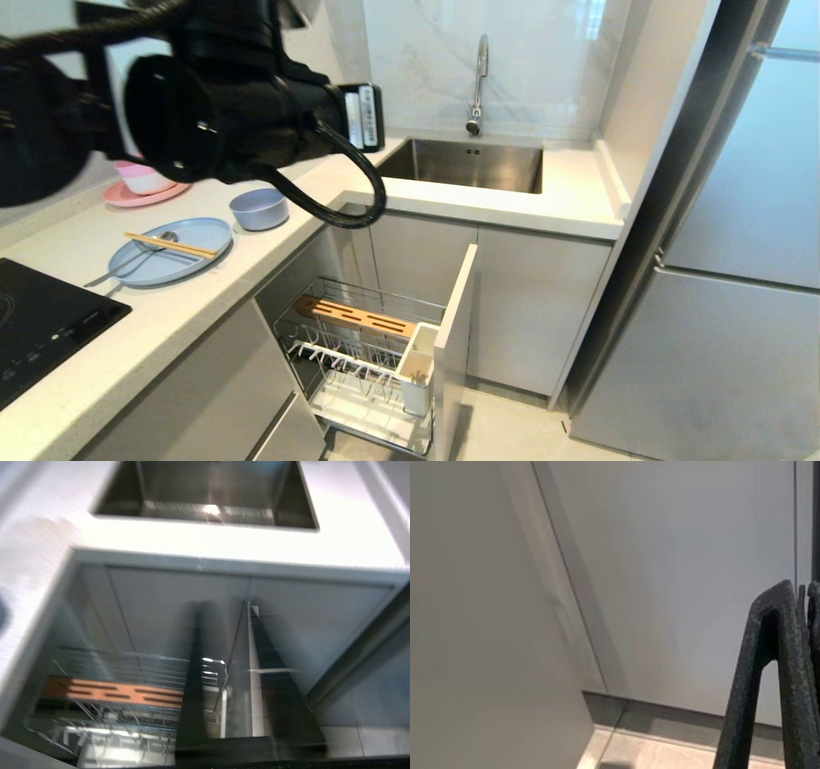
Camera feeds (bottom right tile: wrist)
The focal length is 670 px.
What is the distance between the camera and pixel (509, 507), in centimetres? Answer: 78.2 cm
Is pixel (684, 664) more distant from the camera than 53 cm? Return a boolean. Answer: true
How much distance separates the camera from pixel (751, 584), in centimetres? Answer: 79.8 cm
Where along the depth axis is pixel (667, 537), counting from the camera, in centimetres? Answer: 80.3 cm
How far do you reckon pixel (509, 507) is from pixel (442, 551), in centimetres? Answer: 12.0 cm
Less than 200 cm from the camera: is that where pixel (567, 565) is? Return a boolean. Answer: true
